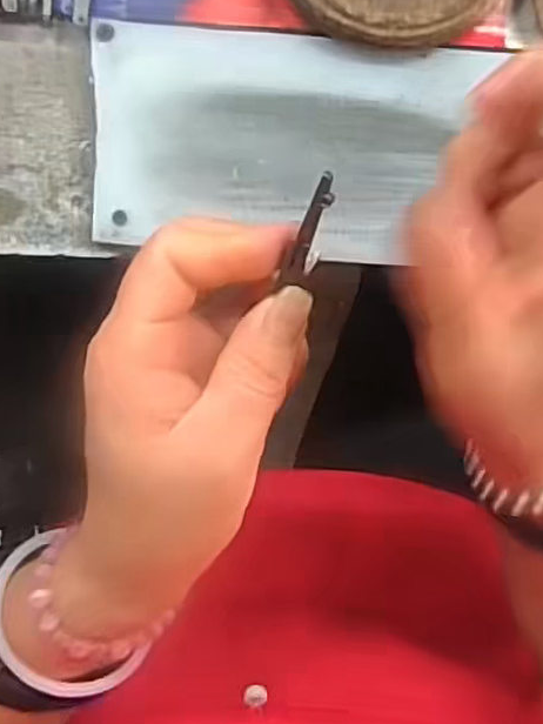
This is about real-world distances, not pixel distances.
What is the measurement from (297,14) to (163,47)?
0.06 meters

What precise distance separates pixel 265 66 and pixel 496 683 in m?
0.32

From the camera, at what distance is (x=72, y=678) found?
0.29m

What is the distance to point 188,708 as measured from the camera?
32.6cm

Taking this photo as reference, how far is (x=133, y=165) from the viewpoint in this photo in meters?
0.31

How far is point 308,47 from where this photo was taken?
1.037ft

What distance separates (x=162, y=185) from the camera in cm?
31.1

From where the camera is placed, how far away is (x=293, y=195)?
0.32 meters

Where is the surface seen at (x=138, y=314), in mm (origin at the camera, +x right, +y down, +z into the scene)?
(-39, -14, 221)

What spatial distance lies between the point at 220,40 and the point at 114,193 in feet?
0.26

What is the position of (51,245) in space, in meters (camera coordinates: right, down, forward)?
(-0.094, -0.050, 0.317)

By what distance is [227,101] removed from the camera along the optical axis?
314 mm

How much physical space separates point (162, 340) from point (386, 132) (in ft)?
0.51

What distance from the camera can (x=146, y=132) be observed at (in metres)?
0.31

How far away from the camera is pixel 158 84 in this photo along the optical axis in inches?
12.18

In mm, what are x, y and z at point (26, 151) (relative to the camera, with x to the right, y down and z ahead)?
(-103, -89, 313)

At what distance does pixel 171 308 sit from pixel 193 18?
156 millimetres

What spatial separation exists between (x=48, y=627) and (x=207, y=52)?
23.3 centimetres
